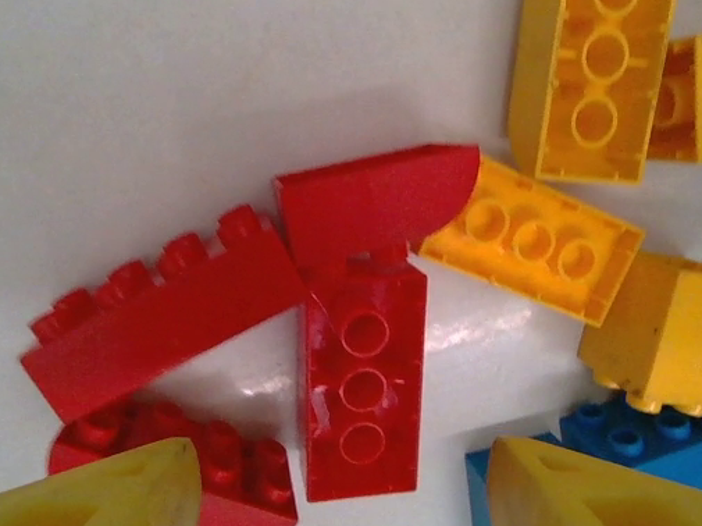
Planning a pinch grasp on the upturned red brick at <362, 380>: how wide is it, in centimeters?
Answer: 3.3 centimeters
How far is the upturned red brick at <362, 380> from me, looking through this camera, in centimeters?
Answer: 14.7 centimeters
